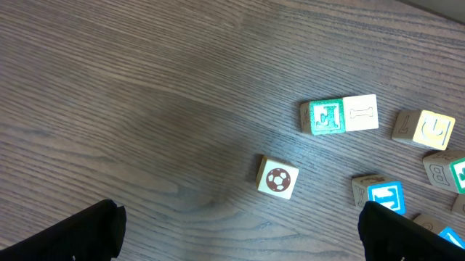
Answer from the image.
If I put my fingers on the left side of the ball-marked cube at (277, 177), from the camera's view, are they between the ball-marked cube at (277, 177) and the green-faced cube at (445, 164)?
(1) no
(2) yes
1
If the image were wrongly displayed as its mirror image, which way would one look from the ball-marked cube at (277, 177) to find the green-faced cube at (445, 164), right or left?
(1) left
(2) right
1
